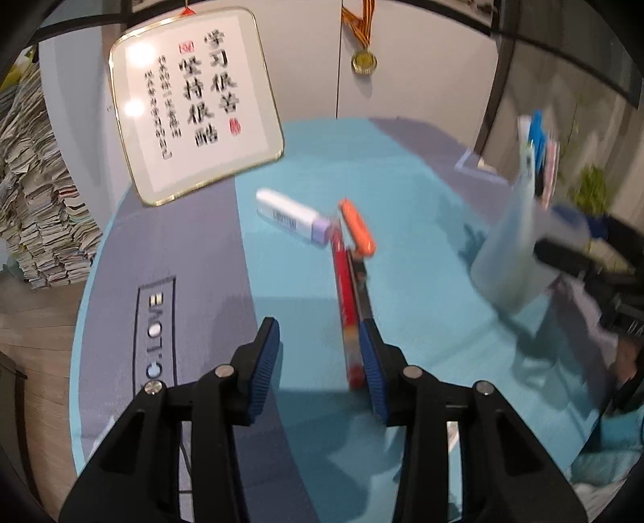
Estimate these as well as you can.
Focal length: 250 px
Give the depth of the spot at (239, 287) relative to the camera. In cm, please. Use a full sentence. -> From the lens, the spot at (239, 287) is about 17.3 centimeters away.
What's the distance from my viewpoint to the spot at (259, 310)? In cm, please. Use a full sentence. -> Along the camera's viewing axis, the spot at (259, 310) is 16.2 centimeters out.
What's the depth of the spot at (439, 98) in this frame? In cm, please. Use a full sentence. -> Seen from the camera, the spot at (439, 98) lies at a depth of 55.3 centimeters.
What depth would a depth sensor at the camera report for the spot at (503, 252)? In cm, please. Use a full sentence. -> The spot at (503, 252) has a depth from the camera of 14.3 centimeters.
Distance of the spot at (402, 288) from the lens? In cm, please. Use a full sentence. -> From where the picture was taken, the spot at (402, 288) is about 17.7 centimeters away.
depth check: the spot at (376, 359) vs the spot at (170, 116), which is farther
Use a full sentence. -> Given the spot at (376, 359) and the spot at (170, 116), the farther one from the lens is the spot at (170, 116).
